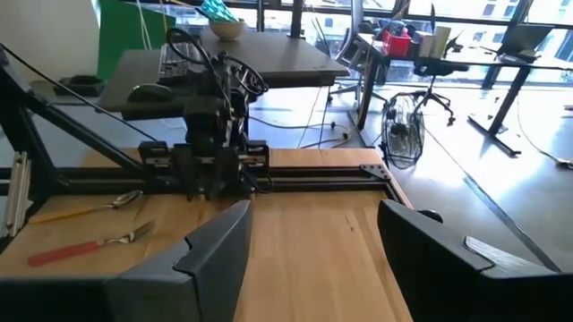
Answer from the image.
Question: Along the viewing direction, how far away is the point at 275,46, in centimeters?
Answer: 122.4 cm

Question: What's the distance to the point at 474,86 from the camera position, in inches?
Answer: 160.2 in

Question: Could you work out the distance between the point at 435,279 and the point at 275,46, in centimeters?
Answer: 126.7 cm

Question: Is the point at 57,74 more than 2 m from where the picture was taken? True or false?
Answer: true

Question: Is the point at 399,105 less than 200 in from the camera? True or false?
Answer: true

